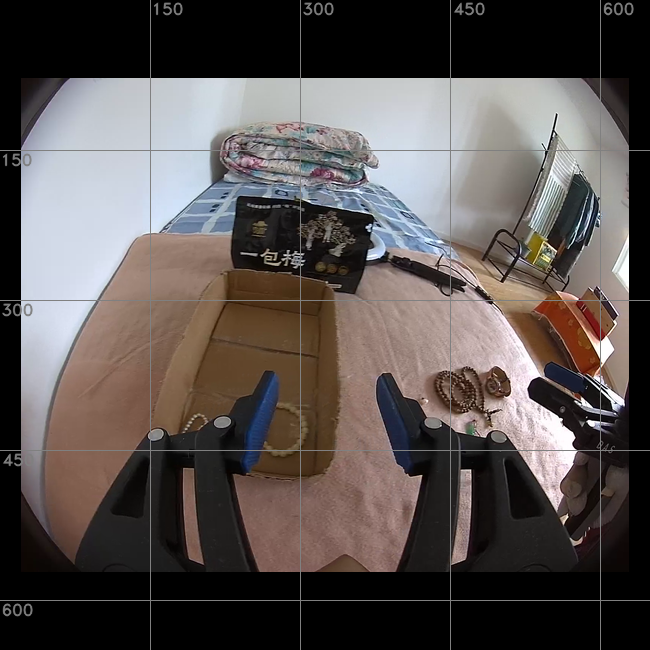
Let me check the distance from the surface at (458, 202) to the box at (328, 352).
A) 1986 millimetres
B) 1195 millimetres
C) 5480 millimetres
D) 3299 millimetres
A)

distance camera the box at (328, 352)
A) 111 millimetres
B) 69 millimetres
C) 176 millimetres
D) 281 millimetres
D)

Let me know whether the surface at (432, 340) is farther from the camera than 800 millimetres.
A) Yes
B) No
B)

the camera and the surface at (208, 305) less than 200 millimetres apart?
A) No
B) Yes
A)

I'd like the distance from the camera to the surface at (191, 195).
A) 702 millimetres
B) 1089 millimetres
A)

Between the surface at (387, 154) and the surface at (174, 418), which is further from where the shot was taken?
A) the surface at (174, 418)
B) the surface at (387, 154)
B)

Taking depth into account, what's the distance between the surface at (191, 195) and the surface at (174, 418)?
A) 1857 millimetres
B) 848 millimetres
B)

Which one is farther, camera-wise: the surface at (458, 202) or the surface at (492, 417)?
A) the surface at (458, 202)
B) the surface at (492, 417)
A)

